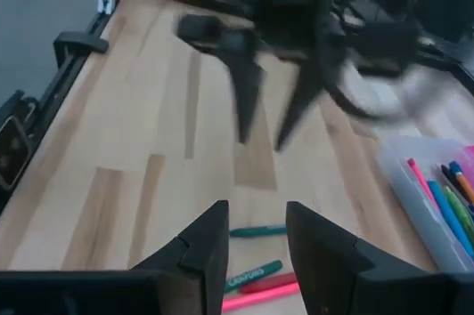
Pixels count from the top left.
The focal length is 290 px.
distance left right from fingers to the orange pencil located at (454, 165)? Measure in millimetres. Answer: 288 mm right
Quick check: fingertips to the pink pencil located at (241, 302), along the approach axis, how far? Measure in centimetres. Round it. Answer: 7 cm
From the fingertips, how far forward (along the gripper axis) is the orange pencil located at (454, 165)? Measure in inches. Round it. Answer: 10 in
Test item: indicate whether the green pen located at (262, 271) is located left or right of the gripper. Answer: right
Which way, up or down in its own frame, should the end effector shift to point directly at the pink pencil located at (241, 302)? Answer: down
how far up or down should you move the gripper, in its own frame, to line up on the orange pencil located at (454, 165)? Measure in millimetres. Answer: 82 mm down
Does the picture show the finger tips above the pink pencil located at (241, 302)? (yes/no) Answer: yes
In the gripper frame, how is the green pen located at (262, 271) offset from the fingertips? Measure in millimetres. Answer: 15 mm right, then 110 mm down, then 93 mm forward
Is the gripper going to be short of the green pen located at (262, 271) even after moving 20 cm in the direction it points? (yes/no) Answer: no
